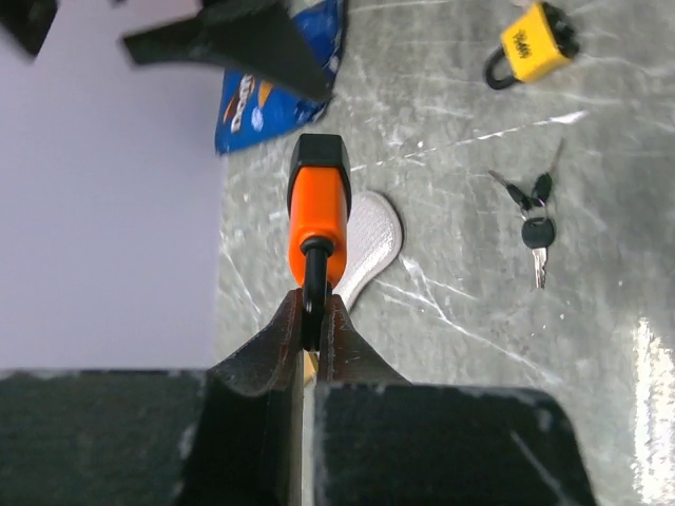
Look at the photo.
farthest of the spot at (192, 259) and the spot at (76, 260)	the spot at (192, 259)
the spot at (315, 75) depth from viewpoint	243 mm
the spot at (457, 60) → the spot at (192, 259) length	533 mm
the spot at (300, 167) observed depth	140 mm
